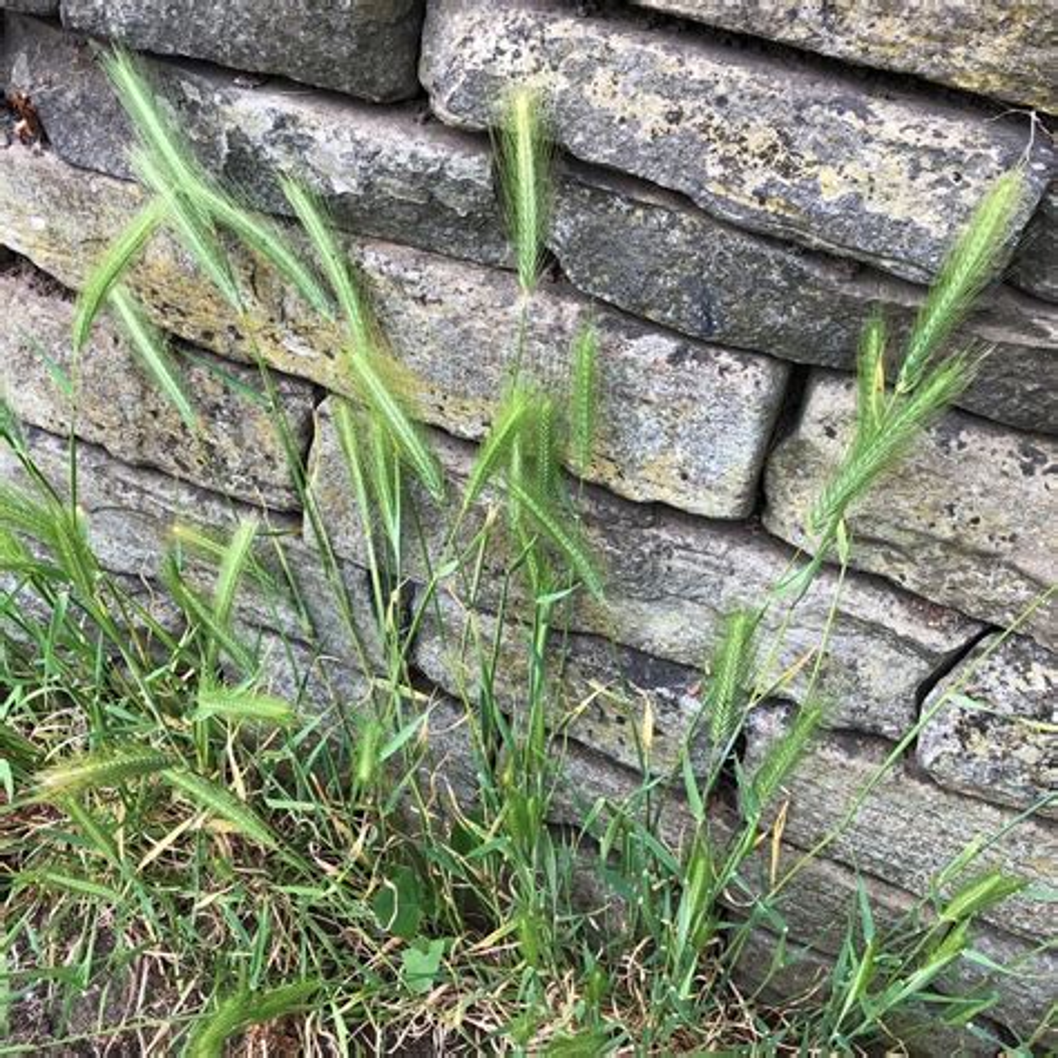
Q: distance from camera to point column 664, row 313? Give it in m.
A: About 1.023 m
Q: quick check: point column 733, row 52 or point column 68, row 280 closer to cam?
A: Point column 733, row 52
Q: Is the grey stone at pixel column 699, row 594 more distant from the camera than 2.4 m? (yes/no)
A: No
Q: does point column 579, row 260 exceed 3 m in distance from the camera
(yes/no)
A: No
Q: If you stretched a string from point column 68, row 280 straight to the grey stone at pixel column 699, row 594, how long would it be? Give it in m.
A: About 0.400 m
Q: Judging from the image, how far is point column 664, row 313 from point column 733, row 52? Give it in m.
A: About 0.132 m
